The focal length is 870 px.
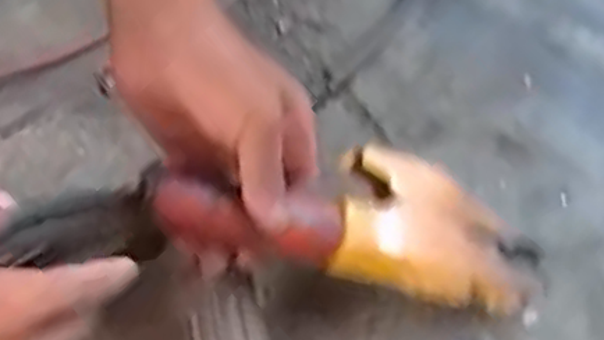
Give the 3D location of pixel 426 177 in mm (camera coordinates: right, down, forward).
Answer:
(70, 4, 493)

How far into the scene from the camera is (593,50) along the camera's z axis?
0.65 m

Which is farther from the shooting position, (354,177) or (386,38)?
(386,38)

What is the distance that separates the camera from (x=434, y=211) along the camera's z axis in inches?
19.07

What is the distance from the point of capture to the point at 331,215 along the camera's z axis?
465 mm

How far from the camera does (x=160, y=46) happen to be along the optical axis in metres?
0.39

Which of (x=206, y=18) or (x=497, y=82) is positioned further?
(x=497, y=82)

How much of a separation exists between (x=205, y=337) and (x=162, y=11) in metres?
0.17

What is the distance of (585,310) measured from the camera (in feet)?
1.72

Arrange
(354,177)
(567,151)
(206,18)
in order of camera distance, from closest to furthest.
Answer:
1. (206,18)
2. (354,177)
3. (567,151)

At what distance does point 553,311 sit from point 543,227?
65mm

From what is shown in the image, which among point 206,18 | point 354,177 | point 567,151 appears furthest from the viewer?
point 567,151

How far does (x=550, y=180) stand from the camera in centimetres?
58.2

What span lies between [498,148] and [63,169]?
0.950 ft

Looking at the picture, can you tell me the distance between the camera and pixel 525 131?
0.60 m

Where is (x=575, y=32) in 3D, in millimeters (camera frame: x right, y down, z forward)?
(206, -103, 660)

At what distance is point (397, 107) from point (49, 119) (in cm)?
23.5

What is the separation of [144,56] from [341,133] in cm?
22.3

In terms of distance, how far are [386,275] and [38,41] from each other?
11.77 inches

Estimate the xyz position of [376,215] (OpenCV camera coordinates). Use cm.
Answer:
(4.1, 2.5, 48.5)

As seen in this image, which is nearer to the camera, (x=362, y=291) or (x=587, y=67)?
(x=362, y=291)

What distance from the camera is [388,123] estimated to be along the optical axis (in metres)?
0.60

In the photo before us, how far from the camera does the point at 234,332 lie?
0.45m
